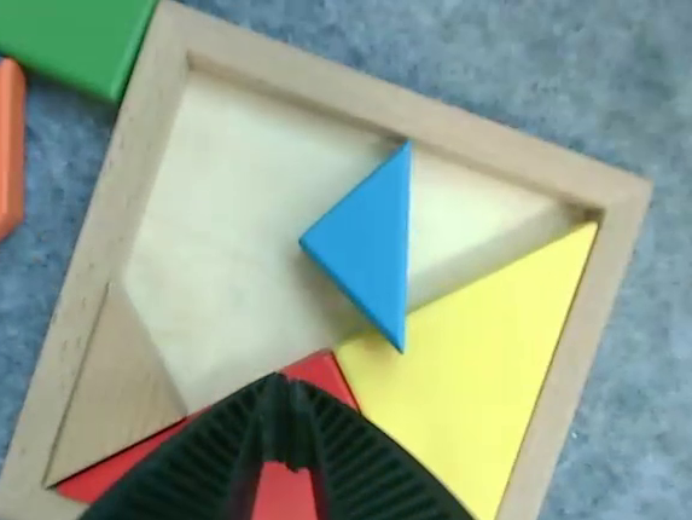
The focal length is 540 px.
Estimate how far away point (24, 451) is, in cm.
11.9
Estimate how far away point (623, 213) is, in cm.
12.9
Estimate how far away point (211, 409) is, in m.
0.104
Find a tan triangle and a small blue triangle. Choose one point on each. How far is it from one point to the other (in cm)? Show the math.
Tan triangle: at (123, 399), depth ≈ 12.0 cm
Small blue triangle: at (358, 242), depth ≈ 12.0 cm
Offset across the image ≈ 6.2 cm
Depth offset = 12.0 - 12.0 = 0.0 cm
Distance = sqrt(offset across the image^2 + depth offset^2) = sqrt(6.2^2 + 0.0^2) = 6.2 cm
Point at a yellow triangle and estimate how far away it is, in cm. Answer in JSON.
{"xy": [454, 399], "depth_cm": 12.6}
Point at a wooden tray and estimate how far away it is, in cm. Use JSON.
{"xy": [191, 296], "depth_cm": 12.7}
